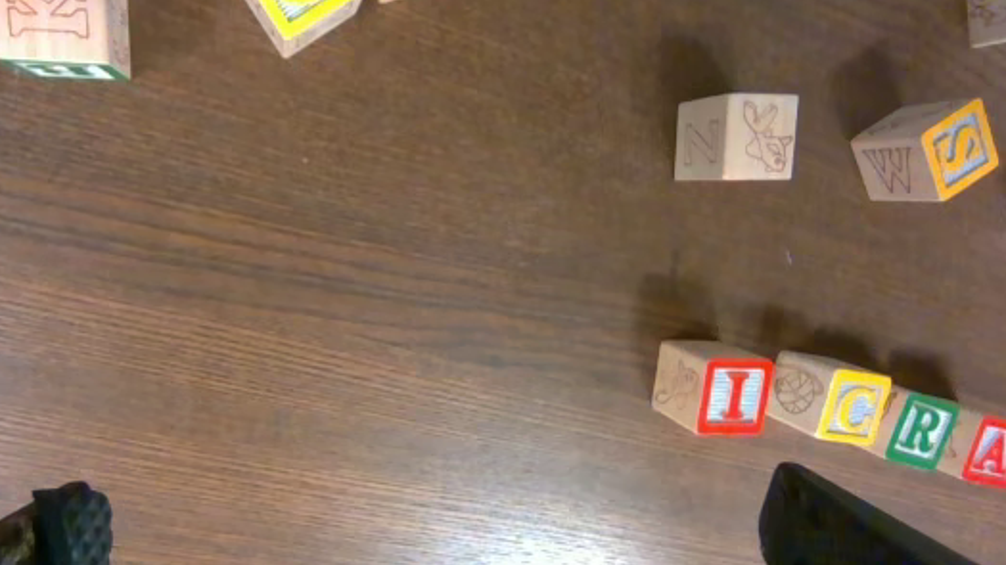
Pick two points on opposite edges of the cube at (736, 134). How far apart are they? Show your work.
True size ≈ 2.9 cm
Opposite edges: (736, 94), (736, 179)
Apparent size = 179 − 94 = 85 px
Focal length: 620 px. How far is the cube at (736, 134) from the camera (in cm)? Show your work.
Depth = focal length × true size ÷ apparent size = 620 × 2.9 ÷ 85 = 21.2 cm
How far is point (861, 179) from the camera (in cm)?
26.9
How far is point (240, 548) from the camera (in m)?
0.238
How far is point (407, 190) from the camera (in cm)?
22.8
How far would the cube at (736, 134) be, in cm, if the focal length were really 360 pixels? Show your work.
Depth = focal length × true size ÷ apparent size = 360 × 2.9 ÷ 85 = 12.3 cm
